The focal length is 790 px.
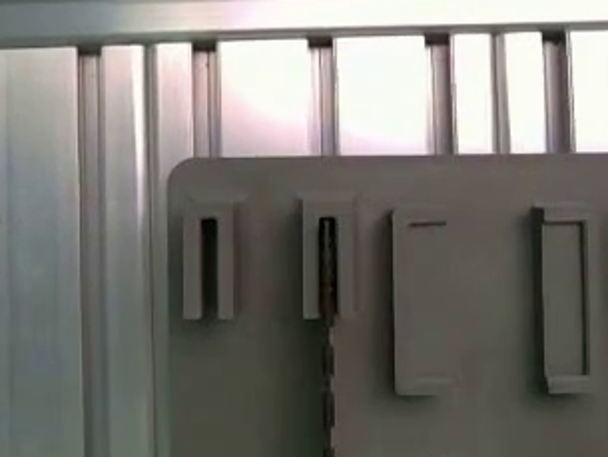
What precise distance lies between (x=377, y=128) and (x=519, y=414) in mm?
105

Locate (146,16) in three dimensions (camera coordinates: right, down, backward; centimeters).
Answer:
(-5.4, -7.2, -26.5)

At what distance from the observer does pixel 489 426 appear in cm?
26.6

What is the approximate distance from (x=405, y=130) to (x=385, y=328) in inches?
2.60

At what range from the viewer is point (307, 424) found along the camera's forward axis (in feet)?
0.872

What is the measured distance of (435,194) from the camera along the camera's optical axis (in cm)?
26.1

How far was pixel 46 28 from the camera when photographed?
264mm

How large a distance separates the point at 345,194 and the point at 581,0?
105mm

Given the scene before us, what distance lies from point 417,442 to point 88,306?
0.388 ft

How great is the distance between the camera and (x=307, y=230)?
24.5 cm

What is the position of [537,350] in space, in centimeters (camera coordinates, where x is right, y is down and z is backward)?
(7.6, 3.9, -26.4)

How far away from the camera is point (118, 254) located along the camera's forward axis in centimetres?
26.8

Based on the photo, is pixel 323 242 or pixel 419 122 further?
pixel 419 122

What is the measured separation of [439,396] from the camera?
0.870ft

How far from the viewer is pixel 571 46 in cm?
26.7

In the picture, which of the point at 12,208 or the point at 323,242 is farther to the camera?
the point at 12,208

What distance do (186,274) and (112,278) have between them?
0.041 m

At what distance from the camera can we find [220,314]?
0.788 ft

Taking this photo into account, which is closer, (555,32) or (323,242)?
(323,242)

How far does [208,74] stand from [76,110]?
47 millimetres

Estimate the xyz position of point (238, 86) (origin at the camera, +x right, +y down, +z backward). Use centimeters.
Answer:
(-2.2, -4.8, -26.6)
